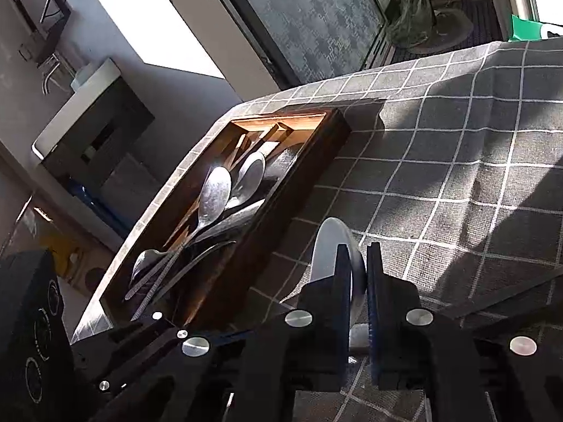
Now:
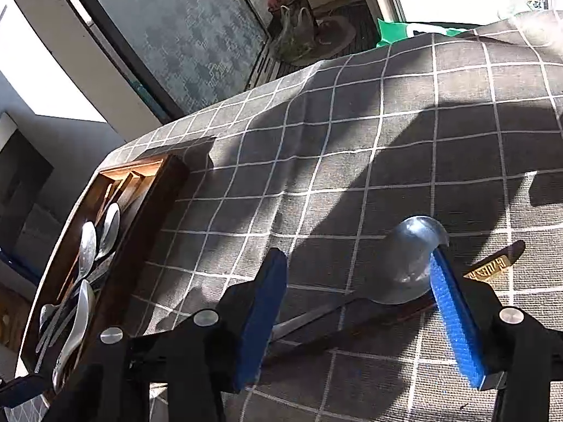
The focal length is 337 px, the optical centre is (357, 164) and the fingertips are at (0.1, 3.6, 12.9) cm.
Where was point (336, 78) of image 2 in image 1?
[523, 60]
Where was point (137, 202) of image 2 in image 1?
[285, 154]
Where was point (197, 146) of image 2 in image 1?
[360, 106]
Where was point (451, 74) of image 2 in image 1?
out of view
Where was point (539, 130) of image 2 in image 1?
out of view
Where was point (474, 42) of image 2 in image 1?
out of view
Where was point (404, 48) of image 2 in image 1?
out of view
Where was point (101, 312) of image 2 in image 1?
[236, 267]
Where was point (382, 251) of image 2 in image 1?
out of view
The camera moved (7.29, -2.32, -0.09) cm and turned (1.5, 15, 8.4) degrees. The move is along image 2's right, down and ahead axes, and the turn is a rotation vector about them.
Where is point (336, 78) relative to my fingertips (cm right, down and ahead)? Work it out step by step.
Same point in image 1: (523, 60)
Lens distortion: too large to triangulate
Depth by eye ≈ 27.5 cm
Right of the camera ≈ -1.7 cm
Down from the camera ≈ -7.2 cm
From the fingertips = (right, down, depth) - fingertips = (-1.7, -7.2, 27.5) - (0.1, 3.6, 12.9) = (-1.8, -10.8, 14.6) cm
Between the fingers? no
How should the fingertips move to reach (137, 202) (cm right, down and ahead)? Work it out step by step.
Same point in image 1: (285, 154)
Lens distortion: too large to triangulate
Depth by eye ≈ 28.2 cm
Right of the camera ≈ -21.9 cm
Down from the camera ≈ 3.8 cm
From the fingertips = (right, down, depth) - fingertips = (-21.9, 3.8, 28.2) - (0.1, 3.6, 12.9) = (-22.0, 0.2, 15.3) cm
Between the fingers? no
